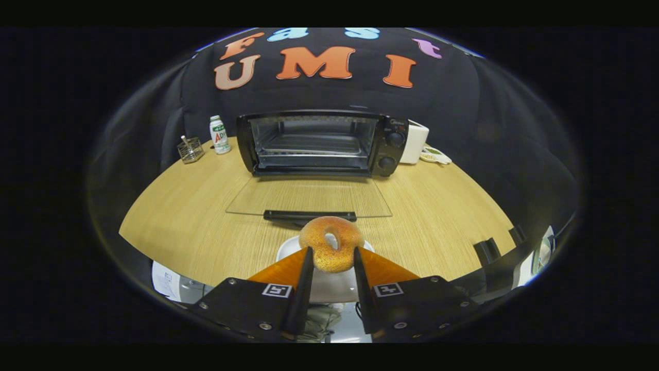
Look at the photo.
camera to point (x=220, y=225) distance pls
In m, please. The camera is 0.271m from point (x=220, y=225).
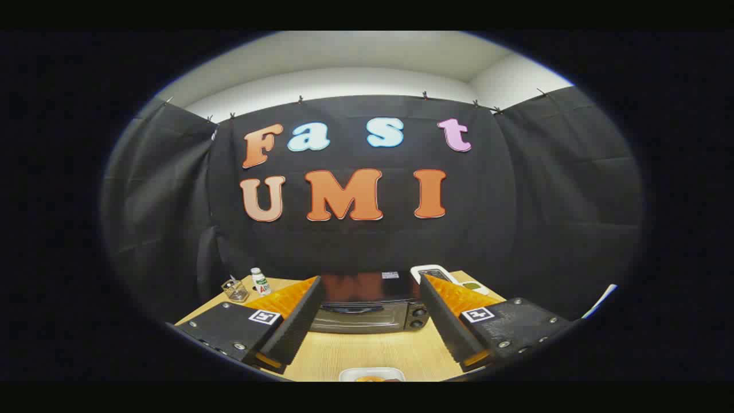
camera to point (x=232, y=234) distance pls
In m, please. The camera is 0.886m from point (x=232, y=234).
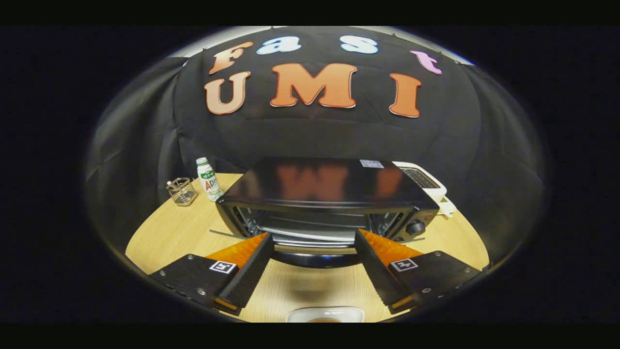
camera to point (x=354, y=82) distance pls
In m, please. The camera is 0.546m from point (x=354, y=82).
